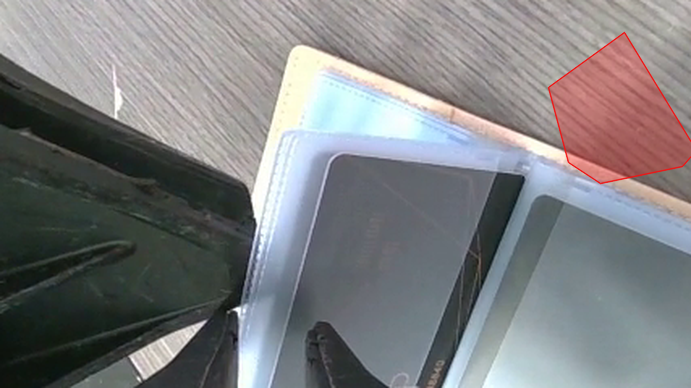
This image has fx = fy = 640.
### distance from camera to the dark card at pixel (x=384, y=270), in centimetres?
14.7

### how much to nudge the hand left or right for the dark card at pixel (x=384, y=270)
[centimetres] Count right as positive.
2.7

